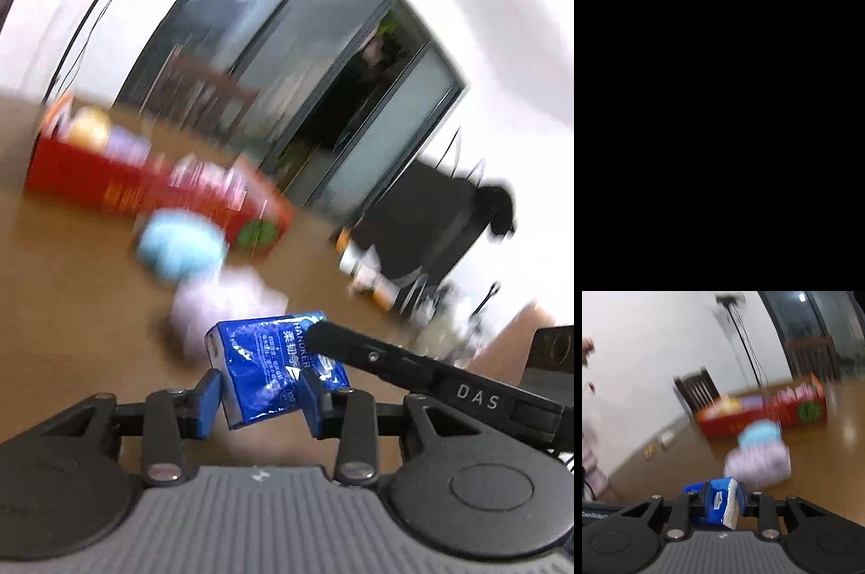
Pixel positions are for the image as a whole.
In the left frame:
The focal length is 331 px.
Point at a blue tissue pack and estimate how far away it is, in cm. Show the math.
Position in the image: (267, 371)
Opposite edges: (262, 318), (291, 412)
Apparent span = sqrt((291 - 262)^2 + (412 - 318)^2) = 98 px
True span ≈ 5.6 cm
Distance = focal length * true span / apparent span = 331 * 5.6 / 98 = 18.9 cm
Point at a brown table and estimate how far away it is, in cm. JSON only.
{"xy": [21, 309], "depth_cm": 17.8}
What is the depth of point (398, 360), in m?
0.189
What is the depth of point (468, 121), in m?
2.349
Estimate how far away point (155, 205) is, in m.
0.337
